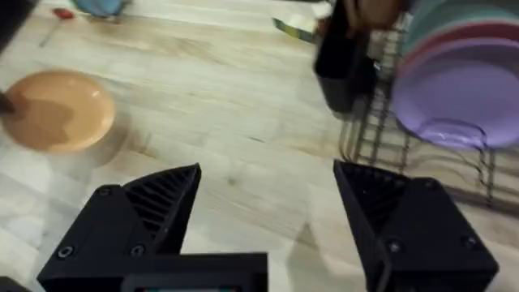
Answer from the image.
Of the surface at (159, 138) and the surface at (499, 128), the surface at (499, 128) is higher.
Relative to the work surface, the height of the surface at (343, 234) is 0.0 cm.
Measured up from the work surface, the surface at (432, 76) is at 10.2 cm.
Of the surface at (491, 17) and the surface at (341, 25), the surface at (491, 17) is higher.
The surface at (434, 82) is 9.3 cm above the work surface.
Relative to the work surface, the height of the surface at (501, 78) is 10.9 cm.
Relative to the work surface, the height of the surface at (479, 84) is 9.8 cm.
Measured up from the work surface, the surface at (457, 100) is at 7.2 cm.
